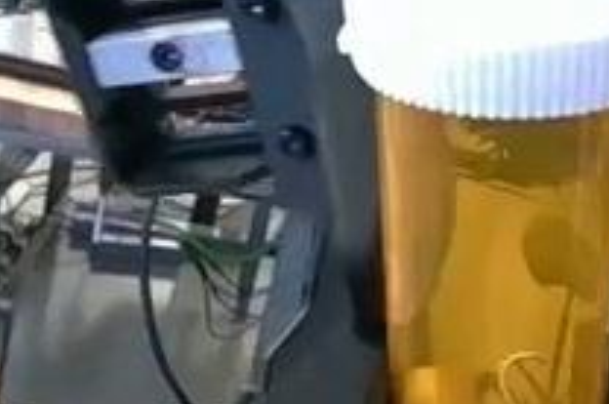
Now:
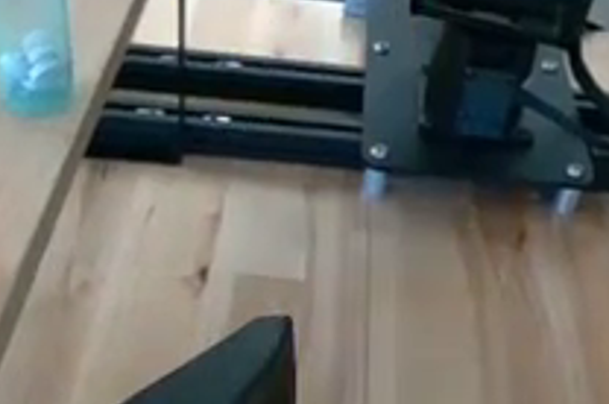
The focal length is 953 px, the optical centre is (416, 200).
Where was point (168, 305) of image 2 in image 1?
out of view
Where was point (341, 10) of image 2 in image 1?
out of view
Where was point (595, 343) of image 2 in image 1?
out of view
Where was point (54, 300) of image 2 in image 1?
out of view
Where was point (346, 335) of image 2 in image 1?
out of view
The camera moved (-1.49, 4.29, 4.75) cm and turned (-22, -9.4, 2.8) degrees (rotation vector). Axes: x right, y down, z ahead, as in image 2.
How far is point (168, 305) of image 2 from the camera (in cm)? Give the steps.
In image 1: out of view, so can't triangulate
Depth ≈ 43.9 cm
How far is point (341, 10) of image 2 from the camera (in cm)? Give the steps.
In image 1: out of view, so can't triangulate
Depth ≈ 66.2 cm
